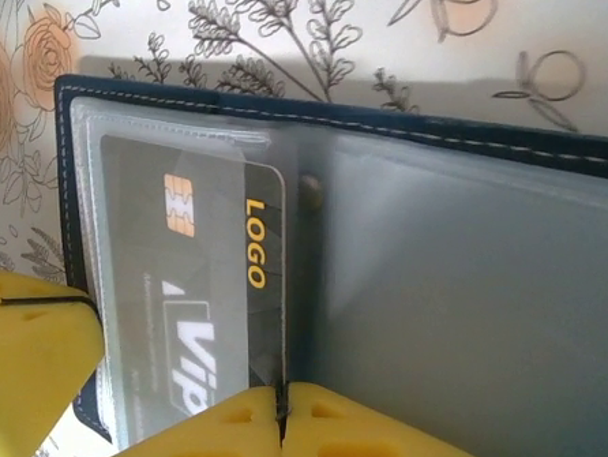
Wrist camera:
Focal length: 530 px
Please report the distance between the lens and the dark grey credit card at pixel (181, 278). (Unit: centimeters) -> 10.5 cm.
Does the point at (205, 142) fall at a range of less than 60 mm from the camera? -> No.
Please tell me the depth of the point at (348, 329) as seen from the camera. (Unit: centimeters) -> 9.8 cm.
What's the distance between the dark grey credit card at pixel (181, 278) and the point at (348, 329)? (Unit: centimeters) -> 3.4 cm.
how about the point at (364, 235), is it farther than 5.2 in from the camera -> No.
